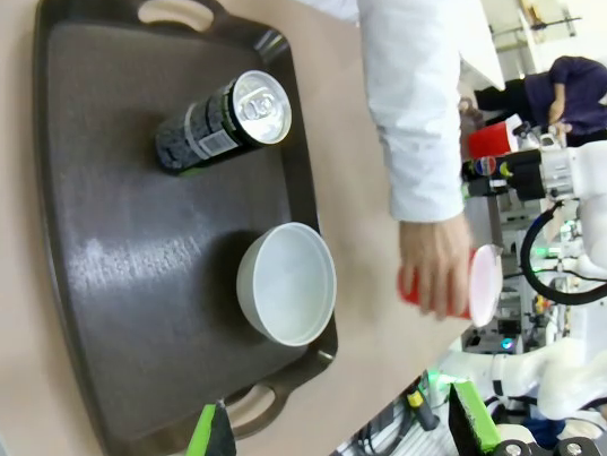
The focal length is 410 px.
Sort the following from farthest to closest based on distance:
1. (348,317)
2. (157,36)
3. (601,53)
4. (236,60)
(601,53), (348,317), (236,60), (157,36)

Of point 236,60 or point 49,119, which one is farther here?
point 236,60

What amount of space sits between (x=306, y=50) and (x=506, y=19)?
3734 mm

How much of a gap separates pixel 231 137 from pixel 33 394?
0.786 ft

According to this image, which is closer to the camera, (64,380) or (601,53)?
(64,380)

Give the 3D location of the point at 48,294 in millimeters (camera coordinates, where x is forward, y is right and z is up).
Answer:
(261, -190, -47)

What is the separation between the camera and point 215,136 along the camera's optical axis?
282mm

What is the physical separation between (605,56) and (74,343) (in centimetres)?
427.4

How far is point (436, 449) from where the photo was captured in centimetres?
110.5

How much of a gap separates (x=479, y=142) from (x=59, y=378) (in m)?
0.920

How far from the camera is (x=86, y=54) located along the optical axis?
0.291 meters

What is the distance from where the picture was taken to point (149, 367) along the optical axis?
32.3 centimetres

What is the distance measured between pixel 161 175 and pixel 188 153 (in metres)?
0.051

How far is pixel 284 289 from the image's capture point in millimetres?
424

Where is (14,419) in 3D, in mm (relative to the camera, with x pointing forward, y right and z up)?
(222, -212, -135)

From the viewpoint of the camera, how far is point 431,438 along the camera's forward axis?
106.4cm

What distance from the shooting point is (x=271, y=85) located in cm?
28.1

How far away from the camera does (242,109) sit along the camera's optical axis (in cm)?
26.3

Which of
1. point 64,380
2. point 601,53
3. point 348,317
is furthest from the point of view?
point 601,53

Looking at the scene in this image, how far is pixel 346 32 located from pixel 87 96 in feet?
1.518

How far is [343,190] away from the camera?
22.13 inches

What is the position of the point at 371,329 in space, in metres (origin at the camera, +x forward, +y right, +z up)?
(0.573, 0.098, -0.146)

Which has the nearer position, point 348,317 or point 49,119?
point 49,119
